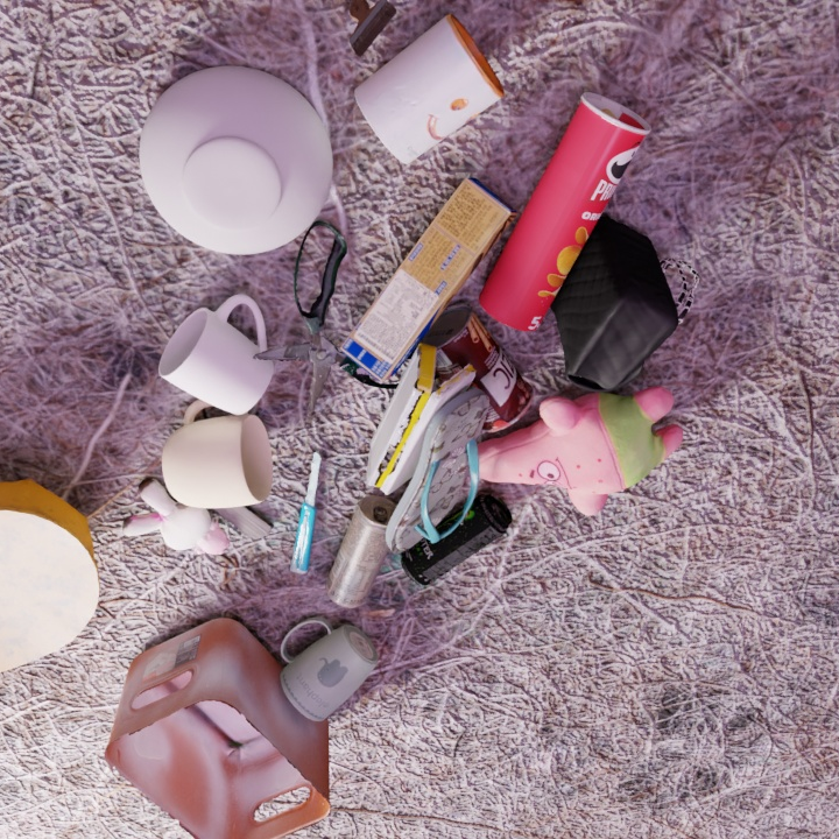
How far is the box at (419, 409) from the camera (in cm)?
109.6
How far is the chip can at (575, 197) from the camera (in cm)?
101.0
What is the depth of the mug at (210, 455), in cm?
113.1
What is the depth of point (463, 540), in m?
1.212
